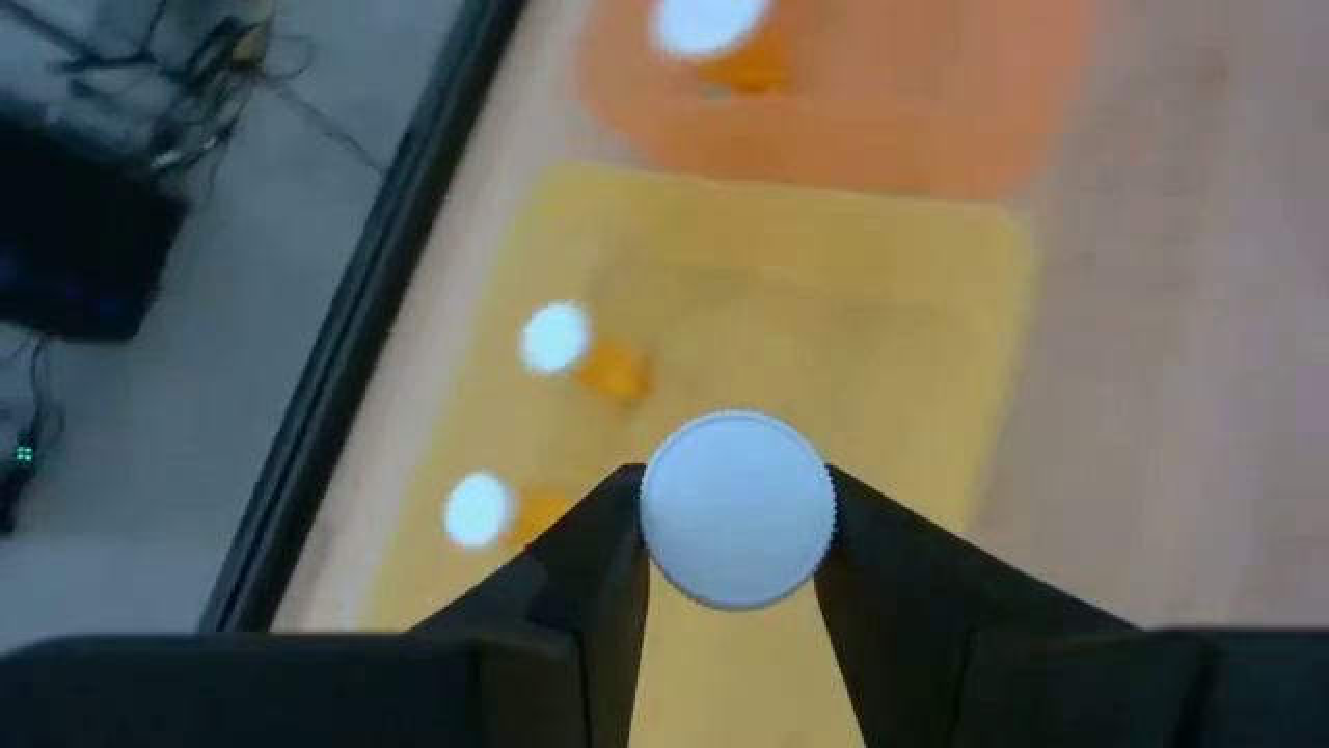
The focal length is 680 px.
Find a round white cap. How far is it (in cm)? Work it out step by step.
Pixel: (555, 333)
Edges: (555, 304), (555, 372)
Size in pixels = 372 − 304 = 68 px
Physical size ≈ 2.5 cm
Depth = focal length × physical size ÷ size in pixels = 680 × 2.5 ÷ 68 = 25.0 cm
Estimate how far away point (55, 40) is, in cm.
202.9
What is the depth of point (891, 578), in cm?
7.3
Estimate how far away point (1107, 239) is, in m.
0.239
